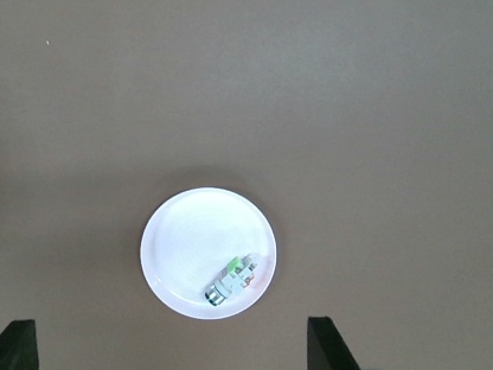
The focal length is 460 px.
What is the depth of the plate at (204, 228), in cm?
62.5
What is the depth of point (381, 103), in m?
0.612
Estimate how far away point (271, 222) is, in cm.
63.3
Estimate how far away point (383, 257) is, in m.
0.634
